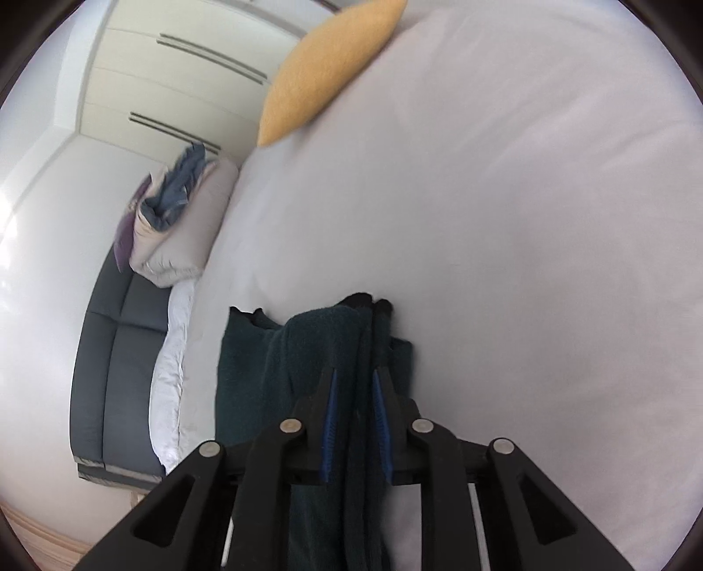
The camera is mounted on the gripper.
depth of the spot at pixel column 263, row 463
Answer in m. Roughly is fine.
about 0.06 m

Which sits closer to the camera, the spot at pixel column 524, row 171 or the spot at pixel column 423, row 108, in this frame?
the spot at pixel column 524, row 171

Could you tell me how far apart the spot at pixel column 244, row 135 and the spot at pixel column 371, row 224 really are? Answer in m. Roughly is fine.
about 2.38 m

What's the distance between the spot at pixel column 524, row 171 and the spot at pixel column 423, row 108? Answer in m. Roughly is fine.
about 0.14 m

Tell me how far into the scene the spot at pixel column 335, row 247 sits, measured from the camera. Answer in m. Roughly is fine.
about 0.25 m

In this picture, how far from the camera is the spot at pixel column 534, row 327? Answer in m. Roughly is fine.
about 0.10 m

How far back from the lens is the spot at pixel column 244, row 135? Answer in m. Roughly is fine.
about 1.89 m

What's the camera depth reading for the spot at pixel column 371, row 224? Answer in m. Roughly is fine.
about 0.22 m

